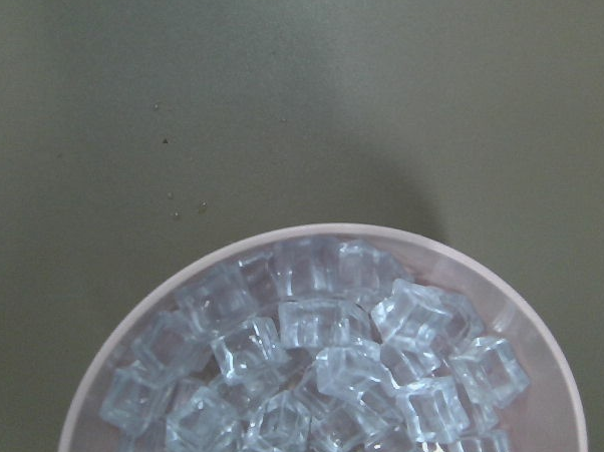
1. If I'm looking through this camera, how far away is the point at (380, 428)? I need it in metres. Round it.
approximately 0.22 metres
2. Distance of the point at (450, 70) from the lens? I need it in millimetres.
approximately 261 millimetres
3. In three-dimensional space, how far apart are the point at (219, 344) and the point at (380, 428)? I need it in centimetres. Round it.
approximately 9 centimetres
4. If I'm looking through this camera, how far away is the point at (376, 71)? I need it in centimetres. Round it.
approximately 26 centimetres
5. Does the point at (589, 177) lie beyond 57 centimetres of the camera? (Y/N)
N
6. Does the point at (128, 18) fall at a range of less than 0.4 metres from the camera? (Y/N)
Y
